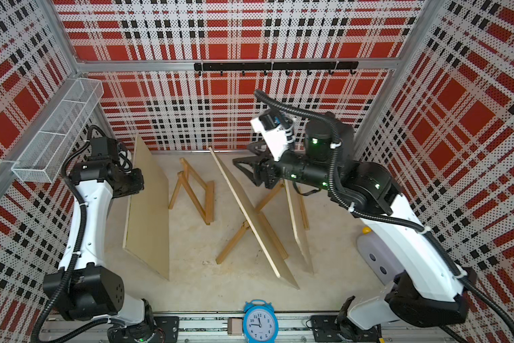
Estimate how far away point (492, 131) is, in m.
0.617
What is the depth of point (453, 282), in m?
0.384
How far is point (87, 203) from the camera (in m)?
0.476
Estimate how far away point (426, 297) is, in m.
0.417
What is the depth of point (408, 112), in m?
0.898
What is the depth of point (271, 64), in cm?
89.5
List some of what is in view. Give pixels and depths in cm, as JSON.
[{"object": "small beige box", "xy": [234, 325], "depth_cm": 74.0}, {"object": "aluminium base rail", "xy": [182, 339], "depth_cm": 74.0}, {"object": "black hook rail", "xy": [333, 66], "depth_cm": 90.3}, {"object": "blue alarm clock", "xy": [261, 318], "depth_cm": 75.0}]
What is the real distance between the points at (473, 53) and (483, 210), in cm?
41.8
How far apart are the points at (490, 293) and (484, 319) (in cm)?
7.7
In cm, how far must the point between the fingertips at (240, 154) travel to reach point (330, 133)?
22.2
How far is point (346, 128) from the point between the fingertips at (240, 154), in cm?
23.7
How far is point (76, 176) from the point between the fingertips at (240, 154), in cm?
34.9
